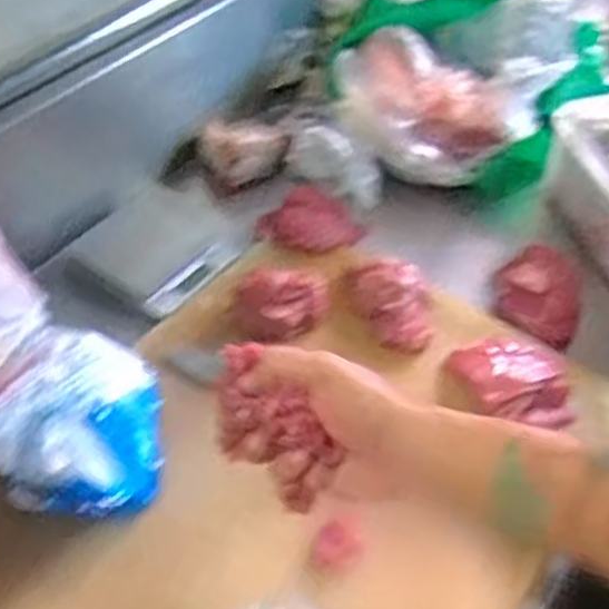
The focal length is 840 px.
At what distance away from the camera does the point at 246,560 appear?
55.5 cm

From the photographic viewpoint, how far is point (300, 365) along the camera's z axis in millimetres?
487

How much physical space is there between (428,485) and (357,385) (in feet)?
0.23

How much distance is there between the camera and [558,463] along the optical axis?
448mm

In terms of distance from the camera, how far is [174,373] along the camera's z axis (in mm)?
675

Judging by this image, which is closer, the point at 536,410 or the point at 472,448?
the point at 472,448

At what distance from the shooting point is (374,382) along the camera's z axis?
1.626 feet

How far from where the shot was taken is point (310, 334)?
0.70m

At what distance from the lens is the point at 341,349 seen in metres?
0.69

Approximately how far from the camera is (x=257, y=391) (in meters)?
0.50

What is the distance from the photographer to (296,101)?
93.0cm

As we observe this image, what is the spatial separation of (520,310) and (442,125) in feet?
0.71

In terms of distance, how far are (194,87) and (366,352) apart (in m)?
0.35

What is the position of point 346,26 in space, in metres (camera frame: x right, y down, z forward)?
(0.052, -0.341, 1.029)

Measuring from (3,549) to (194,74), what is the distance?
1.673ft

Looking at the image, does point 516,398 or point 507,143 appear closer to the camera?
point 516,398

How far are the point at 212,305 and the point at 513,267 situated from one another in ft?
0.91

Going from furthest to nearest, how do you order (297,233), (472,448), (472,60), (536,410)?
(472,60), (297,233), (536,410), (472,448)

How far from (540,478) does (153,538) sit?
26.7 cm

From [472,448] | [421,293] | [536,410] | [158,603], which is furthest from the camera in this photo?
[421,293]

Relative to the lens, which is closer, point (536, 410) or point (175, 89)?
point (536, 410)

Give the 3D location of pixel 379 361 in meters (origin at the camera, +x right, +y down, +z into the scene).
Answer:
(0.061, 0.047, 0.694)

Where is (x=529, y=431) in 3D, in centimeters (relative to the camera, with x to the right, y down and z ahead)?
(12.4, 7.0, 46.7)
